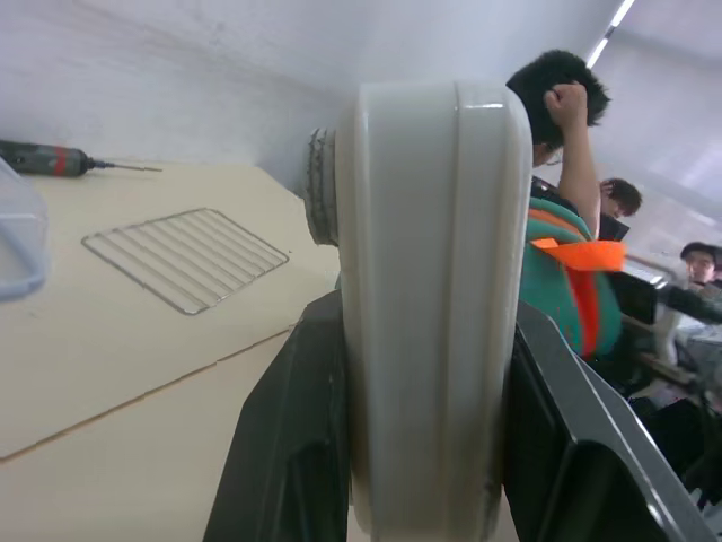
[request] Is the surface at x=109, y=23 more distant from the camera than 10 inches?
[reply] yep
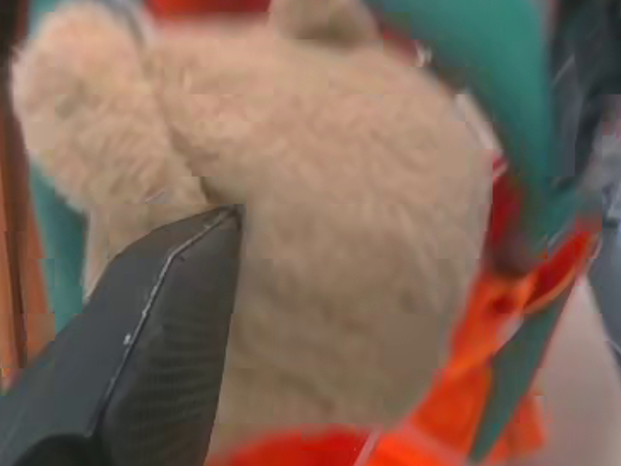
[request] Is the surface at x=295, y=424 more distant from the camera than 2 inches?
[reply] yep
